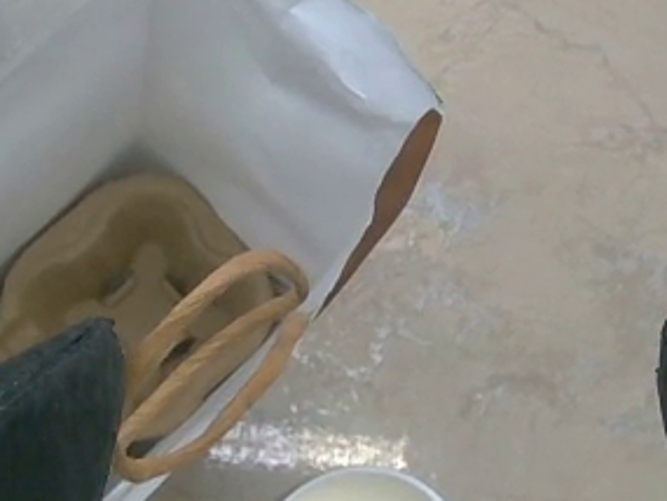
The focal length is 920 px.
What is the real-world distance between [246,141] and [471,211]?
0.220m

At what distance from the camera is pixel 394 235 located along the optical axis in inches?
20.71

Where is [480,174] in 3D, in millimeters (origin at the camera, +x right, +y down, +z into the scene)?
(89, -46, 551)

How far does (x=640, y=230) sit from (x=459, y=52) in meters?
0.159

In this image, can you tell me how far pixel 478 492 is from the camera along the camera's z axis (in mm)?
489

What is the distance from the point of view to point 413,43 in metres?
0.572

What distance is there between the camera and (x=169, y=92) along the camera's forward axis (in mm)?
375

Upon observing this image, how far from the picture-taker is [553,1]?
0.607 meters

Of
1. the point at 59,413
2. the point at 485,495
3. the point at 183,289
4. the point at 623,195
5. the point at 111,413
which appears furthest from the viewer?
the point at 623,195

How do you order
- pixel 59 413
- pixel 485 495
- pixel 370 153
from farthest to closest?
pixel 485 495, pixel 370 153, pixel 59 413

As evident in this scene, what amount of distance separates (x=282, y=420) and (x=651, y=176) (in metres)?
0.285

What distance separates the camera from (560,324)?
531mm

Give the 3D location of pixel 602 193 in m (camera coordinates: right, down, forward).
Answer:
(0.169, -0.036, 0.566)

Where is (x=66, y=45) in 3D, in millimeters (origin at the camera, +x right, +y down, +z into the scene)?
(-87, -67, 306)

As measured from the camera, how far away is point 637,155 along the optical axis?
1.907 feet

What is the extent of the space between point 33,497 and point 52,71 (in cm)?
22.4

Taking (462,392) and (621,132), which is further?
(621,132)

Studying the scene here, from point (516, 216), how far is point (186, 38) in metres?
0.278

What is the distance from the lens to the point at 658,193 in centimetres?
57.6

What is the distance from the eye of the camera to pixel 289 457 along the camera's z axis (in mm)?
474

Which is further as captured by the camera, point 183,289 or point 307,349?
point 307,349

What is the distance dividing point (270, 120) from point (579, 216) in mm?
290

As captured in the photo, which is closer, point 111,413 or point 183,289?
point 111,413
